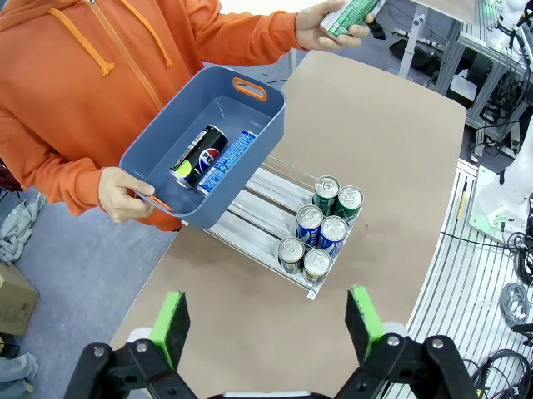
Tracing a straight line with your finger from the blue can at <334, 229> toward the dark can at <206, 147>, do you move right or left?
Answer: left
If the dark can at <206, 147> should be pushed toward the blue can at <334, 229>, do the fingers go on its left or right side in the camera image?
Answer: left
